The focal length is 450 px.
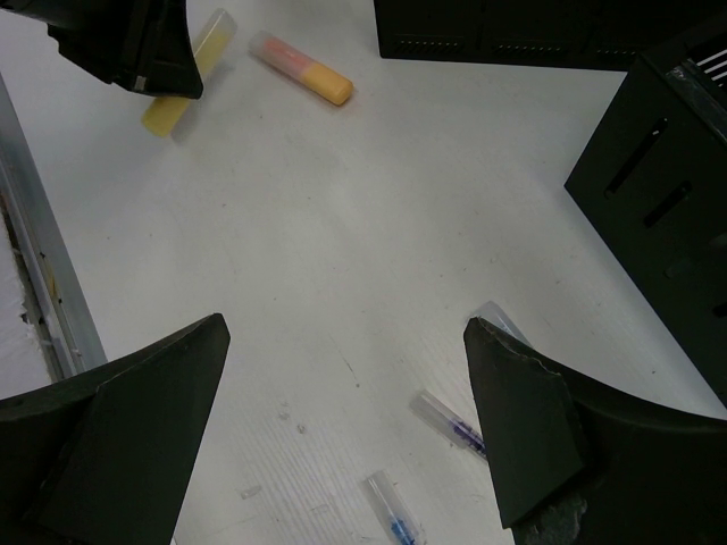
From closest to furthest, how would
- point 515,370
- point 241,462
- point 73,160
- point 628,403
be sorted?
1. point 628,403
2. point 515,370
3. point 241,462
4. point 73,160

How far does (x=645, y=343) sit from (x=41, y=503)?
32.8 cm

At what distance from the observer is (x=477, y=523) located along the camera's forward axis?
0.271 m

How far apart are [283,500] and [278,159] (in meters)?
0.262

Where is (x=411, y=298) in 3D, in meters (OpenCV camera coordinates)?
(0.035, 0.014, 0.323)

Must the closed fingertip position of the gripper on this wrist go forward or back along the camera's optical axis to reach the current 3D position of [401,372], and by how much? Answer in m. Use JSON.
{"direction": "forward", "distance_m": 0.157}

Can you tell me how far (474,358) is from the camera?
14.1cm

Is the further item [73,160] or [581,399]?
[73,160]

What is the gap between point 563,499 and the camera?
79 millimetres

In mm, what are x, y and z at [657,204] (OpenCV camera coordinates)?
(168, -42, 251)

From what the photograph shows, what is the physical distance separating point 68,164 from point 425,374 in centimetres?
37.0

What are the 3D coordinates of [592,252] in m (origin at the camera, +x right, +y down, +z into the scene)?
(0.164, -0.019, 0.318)

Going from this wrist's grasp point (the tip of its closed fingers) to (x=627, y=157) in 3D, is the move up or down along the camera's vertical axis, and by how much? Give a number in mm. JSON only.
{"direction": "up", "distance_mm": 88}

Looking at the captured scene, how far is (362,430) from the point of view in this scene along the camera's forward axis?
297 millimetres

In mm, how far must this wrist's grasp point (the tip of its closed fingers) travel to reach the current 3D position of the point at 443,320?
178

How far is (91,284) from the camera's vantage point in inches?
14.15

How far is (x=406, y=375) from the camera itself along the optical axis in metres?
0.306

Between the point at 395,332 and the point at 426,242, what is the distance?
0.237 ft

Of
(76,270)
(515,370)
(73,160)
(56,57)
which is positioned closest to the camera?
(515,370)

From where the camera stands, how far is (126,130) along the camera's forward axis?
16.06 inches

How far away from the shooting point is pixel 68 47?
0.288 m

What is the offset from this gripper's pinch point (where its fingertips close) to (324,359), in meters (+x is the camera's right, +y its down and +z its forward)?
(-0.022, 0.040, 0.167)

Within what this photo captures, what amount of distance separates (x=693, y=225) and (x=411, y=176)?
0.627 ft

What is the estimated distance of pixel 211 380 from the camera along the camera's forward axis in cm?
13.6

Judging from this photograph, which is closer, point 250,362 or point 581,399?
point 581,399

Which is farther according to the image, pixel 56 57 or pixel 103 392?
pixel 56 57

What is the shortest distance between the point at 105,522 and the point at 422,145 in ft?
1.101
